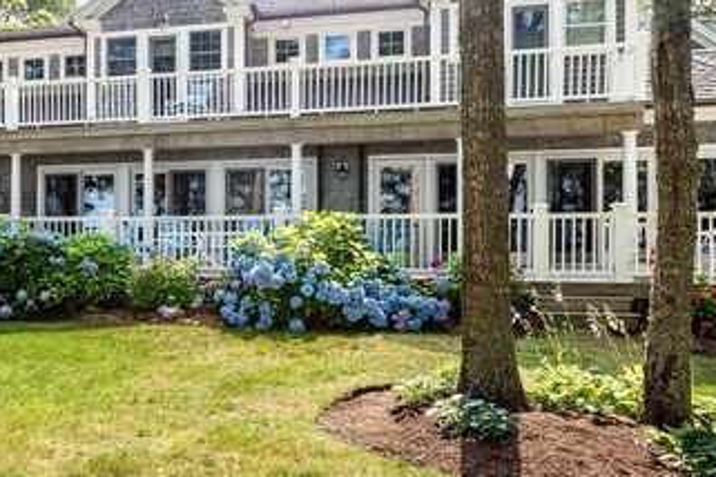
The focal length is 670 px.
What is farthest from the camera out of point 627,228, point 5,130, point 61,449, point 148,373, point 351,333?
point 5,130

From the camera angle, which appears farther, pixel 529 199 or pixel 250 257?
pixel 529 199

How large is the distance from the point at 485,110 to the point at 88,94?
1030 cm

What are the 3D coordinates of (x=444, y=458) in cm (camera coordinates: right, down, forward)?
(46, 121, 385)

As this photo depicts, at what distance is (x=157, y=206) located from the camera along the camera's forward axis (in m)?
14.7

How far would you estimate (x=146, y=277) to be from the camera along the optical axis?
8799mm

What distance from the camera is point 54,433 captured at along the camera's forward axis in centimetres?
399

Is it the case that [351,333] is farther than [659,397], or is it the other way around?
[351,333]

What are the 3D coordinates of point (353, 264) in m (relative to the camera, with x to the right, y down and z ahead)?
(-0.09, 0.32, 8.60)

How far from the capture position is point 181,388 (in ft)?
16.9

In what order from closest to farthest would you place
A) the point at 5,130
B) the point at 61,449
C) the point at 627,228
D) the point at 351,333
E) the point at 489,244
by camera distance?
the point at 61,449 → the point at 489,244 → the point at 351,333 → the point at 627,228 → the point at 5,130

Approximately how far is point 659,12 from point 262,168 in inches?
423

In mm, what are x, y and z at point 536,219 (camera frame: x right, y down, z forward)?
(2355, -265, 9431)

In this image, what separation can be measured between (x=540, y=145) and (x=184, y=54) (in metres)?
7.66

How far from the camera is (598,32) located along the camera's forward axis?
42.9 feet

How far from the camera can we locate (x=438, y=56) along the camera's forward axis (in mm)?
11742

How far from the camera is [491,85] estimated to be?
460 cm

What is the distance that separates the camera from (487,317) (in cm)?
457

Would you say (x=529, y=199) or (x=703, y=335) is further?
(x=529, y=199)

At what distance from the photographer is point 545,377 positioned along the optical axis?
203 inches

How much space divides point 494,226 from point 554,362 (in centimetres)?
234

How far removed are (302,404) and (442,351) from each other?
2285 millimetres

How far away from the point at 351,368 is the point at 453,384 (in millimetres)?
1360
